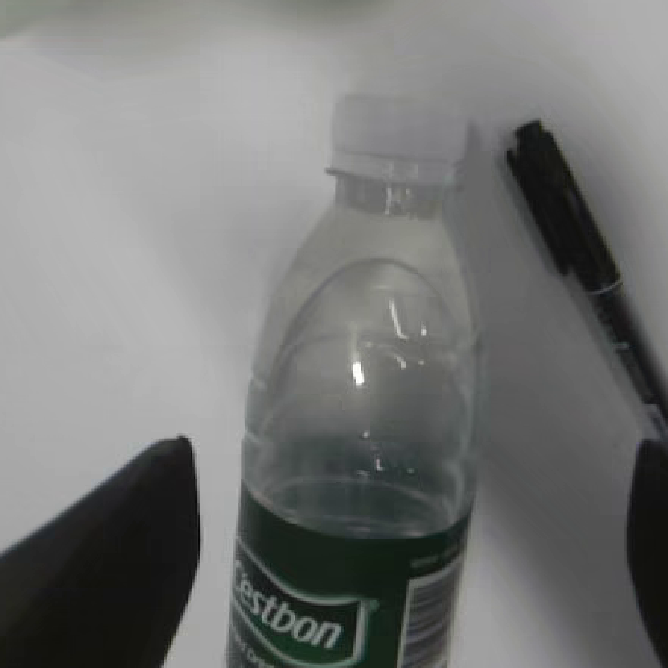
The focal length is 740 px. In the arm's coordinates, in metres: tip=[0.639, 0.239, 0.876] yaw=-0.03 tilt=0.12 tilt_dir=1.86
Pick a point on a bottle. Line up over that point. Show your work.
Bottle: pixel (362, 411)
Spot straight below the gripper: (416, 393)
Offset right in the image: about -0.012 m
Offset up in the image: about -0.003 m
Image right, in the arm's axes = (cos(yaw), sin(yaw)) = (cos(-0.03), sin(-0.03)) = (1.000, -0.030)
Image up, in the arm's axes = (-sin(yaw), cos(yaw)) = (0.030, 1.000)
Move = offset right * image right + offset up * image up = -0.012 * (1.000, -0.030) + (-0.003) * (0.030, 1.000) = (-0.012, -0.003) m
Target = tip + move = (0.639, 0.239) + (-0.012, -0.003) = (0.627, 0.236) m
Length of the move = sqrt((-0.012)^2 + (-0.003)^2) = 0.012 m
Lined up already (within 0.02 m)? 0.012 < 0.02, so yes
